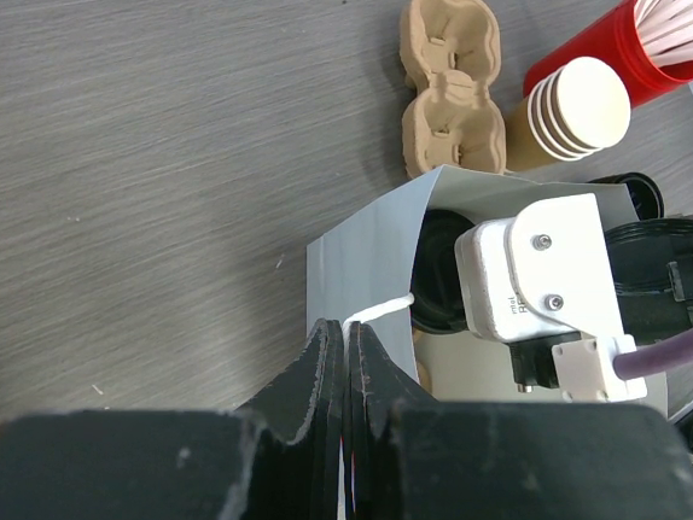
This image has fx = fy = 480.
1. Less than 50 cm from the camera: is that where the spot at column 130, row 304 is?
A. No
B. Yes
B
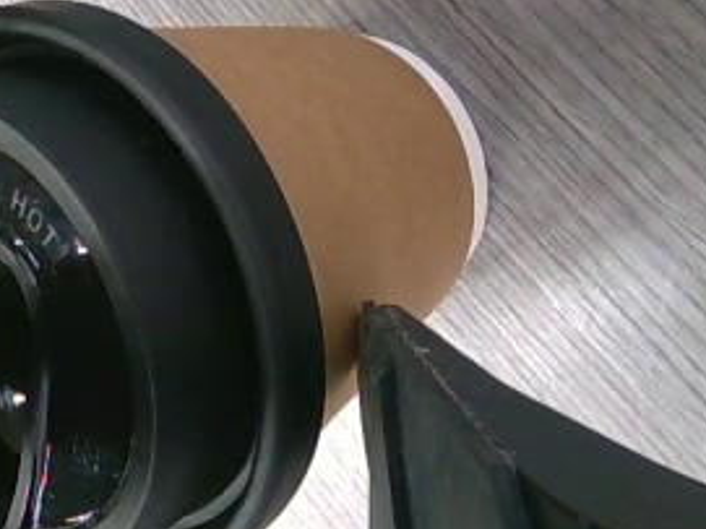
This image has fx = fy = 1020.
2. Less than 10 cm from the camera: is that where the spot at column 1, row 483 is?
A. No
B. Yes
A
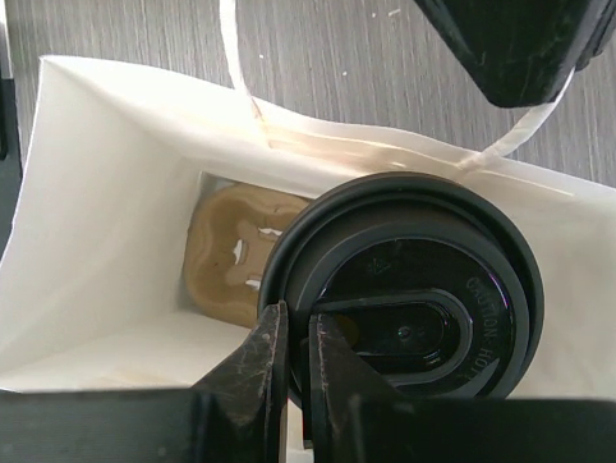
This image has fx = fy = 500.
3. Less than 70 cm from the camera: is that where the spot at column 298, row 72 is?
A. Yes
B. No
A
